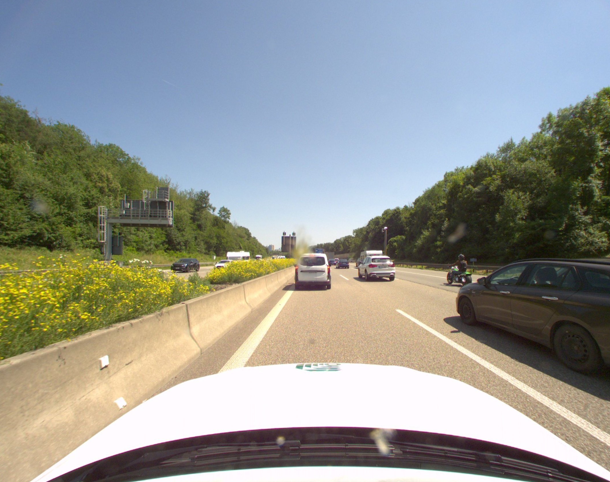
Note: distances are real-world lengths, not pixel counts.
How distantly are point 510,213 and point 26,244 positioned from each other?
53.1 meters

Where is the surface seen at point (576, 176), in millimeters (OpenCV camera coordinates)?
(27586, -6456, 27786)

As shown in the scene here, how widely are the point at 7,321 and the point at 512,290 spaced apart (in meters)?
6.45

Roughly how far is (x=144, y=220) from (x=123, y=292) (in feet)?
122

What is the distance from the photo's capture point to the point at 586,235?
979 inches

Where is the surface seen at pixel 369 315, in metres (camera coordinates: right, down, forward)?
(1.73, 1.97, 7.28)

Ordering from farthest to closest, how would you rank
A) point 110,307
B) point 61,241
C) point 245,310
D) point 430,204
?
point 430,204, point 61,241, point 245,310, point 110,307

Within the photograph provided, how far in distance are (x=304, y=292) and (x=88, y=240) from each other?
1579 inches

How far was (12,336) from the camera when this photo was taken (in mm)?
2139

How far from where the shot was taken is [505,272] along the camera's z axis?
511cm

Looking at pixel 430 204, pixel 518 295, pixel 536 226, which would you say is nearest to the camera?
pixel 518 295

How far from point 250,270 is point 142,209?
32279mm

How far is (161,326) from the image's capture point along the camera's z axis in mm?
3700

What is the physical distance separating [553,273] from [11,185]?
44.2 meters

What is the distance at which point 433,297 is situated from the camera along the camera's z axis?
10283 millimetres

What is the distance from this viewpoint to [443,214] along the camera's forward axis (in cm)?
5356

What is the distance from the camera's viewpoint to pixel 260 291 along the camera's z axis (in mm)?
10076

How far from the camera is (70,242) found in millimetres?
36309

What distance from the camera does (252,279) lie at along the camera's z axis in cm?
937

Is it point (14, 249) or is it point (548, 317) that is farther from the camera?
point (14, 249)

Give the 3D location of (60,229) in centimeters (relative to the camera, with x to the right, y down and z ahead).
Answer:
(-2987, -133, 3533)

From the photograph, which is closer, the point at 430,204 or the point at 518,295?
the point at 518,295

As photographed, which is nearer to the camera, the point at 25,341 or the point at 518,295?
the point at 25,341
